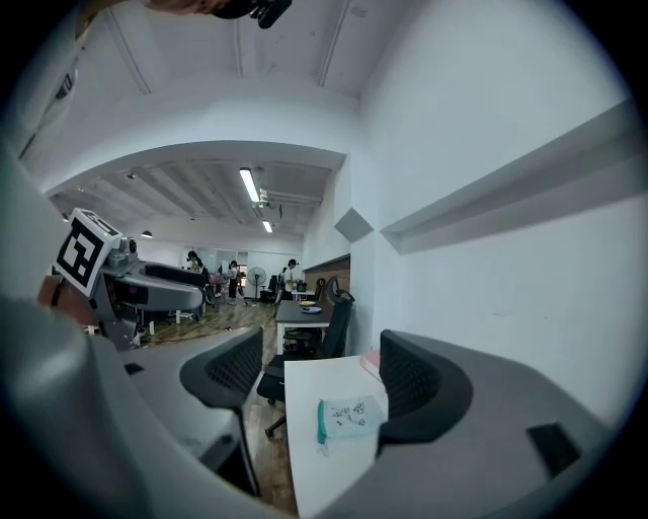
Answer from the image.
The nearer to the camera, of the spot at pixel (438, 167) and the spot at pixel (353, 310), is the spot at pixel (438, 167).
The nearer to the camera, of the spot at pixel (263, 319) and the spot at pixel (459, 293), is the spot at pixel (459, 293).
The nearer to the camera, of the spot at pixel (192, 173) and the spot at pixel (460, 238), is the spot at pixel (460, 238).
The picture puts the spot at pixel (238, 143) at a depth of 94.9 cm.
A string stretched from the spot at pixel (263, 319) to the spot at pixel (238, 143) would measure 380.2 cm.
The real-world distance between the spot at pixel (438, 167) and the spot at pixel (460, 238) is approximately 31.5 cm.
